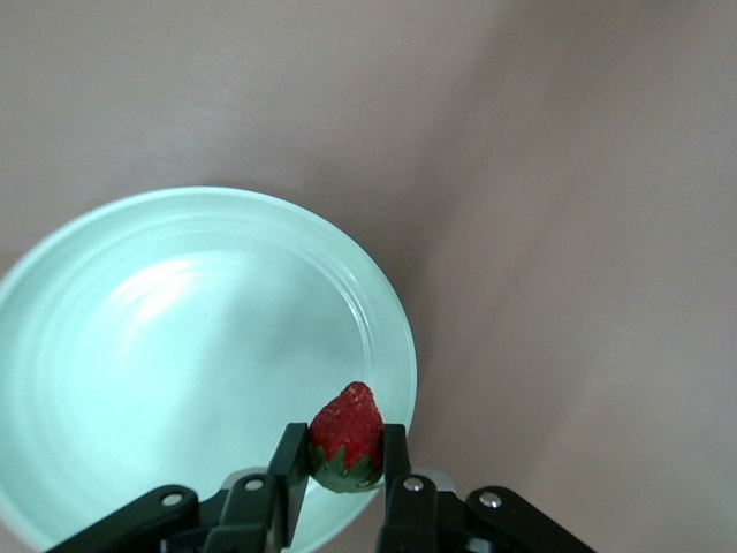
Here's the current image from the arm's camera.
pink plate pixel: Can't see any pink plate
the strawberry depth value (cm): 14.7
